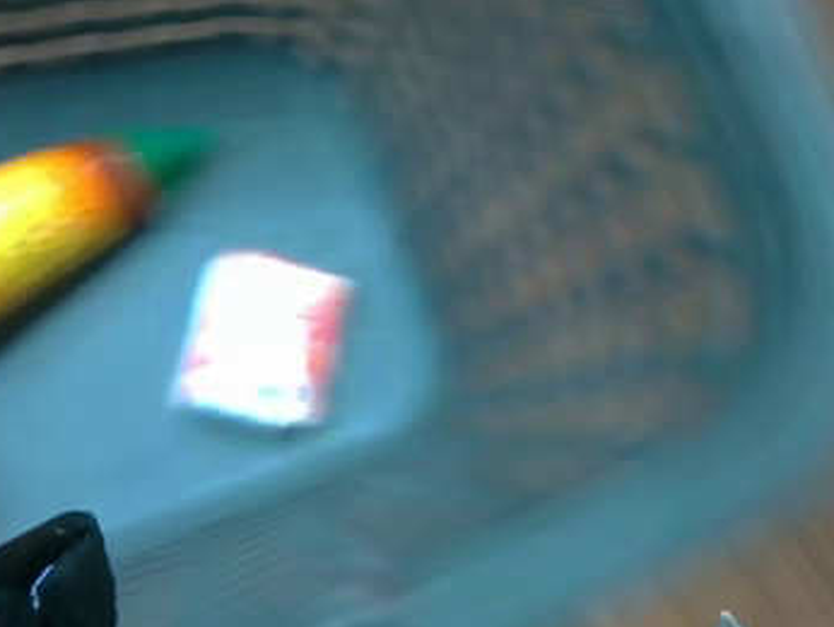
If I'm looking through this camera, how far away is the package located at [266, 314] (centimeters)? Roughly 38.1 centimeters.
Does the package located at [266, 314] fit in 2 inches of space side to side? No.
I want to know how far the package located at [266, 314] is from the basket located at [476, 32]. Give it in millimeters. Roughly 173 millimeters.
